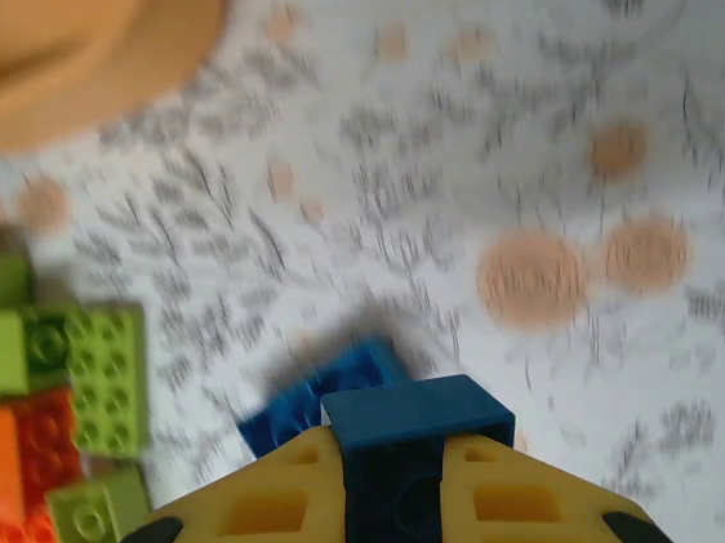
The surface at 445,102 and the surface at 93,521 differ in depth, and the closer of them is the surface at 445,102.
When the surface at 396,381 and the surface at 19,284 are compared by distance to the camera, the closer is the surface at 396,381.
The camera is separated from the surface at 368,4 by 193 millimeters.
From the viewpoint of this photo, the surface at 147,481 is 235 millimeters away.
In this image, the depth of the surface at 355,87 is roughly 197 millimeters.
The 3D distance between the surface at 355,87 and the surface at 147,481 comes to 198 millimeters.
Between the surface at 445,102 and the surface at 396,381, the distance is 106 millimeters.
